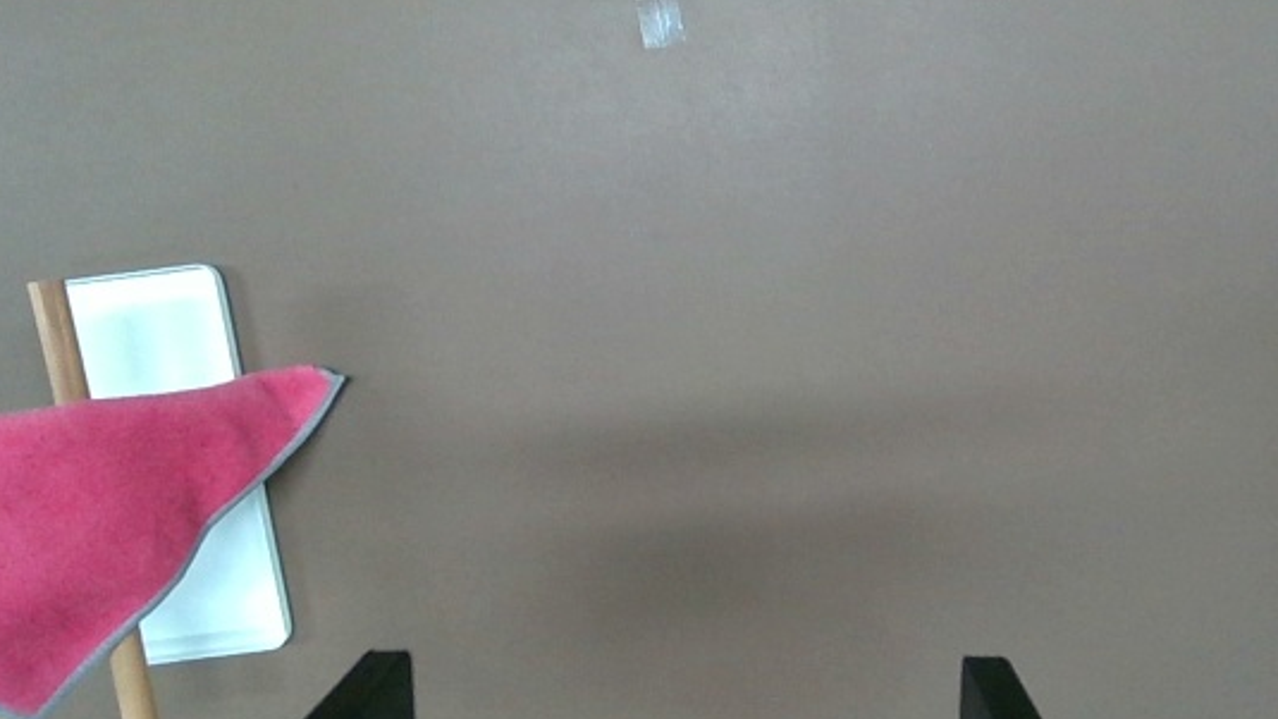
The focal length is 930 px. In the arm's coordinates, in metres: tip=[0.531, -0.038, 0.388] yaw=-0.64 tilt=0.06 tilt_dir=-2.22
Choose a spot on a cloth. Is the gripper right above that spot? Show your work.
Cloth: at (103, 493)
Where the gripper would land: (733, 327)
Error right in the picture ≈ -0.310 m
Error up in the picture ≈ -0.059 m
Picture right, in the arm's axes = (cos(yaw), sin(yaw)) = (cos(-0.64), sin(-0.64)) = (0.802, -0.597)
Picture up, in the arm's axes = (-sin(yaw), cos(yaw)) = (0.597, 0.802)
Move = error right × picture right + error up × picture up = -0.310 × (0.802, -0.597) + (-0.059) × (0.597, 0.802) = (-0.284, 0.138) m
Target = tip + move = (0.531, -0.038) + (-0.284, 0.138) = (0.247, 0.100) m
Distance to move = √((-0.284)² + 0.138²) = 0.316 m
Lined up (within 0.02 m)? 0.316 ≥ 0.02, so no
